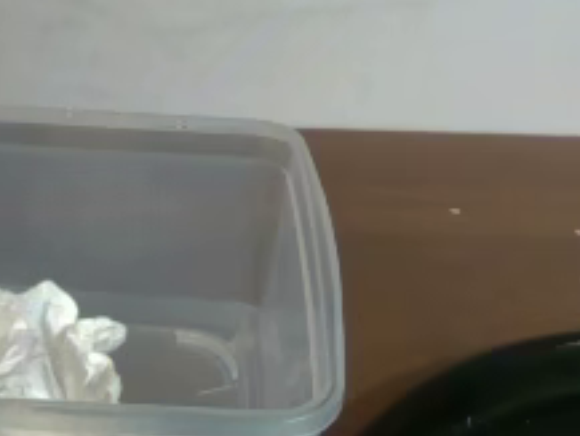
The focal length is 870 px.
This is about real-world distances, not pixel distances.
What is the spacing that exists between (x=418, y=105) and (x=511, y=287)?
0.21m

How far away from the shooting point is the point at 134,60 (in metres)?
0.60

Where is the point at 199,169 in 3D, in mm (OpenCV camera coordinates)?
(-40, -20, 370)

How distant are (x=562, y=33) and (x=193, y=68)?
0.853ft

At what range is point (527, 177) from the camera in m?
0.60

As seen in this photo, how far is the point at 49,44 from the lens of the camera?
0.59 metres

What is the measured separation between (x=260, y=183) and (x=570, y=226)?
0.831ft

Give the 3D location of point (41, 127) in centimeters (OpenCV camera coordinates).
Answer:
(-10.6, -3.9, 36.2)

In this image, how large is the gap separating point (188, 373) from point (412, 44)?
1.109 feet

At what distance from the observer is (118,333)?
0.35m

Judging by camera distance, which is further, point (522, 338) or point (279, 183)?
point (522, 338)

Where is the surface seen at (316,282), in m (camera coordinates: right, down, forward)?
(0.007, 0.020, 0.269)

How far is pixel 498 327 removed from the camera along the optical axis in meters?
0.44

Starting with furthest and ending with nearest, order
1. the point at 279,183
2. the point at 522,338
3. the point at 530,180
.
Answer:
the point at 530,180, the point at 522,338, the point at 279,183

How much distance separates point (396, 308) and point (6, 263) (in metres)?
0.20

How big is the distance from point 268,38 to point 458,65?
5.43 inches

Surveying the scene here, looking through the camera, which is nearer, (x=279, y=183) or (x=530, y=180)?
(x=279, y=183)

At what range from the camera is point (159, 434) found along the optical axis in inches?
8.35

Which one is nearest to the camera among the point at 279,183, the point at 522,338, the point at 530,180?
the point at 279,183

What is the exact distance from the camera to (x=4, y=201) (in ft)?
1.24

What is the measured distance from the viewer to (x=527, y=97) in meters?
0.66

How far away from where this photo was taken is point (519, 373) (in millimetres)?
384
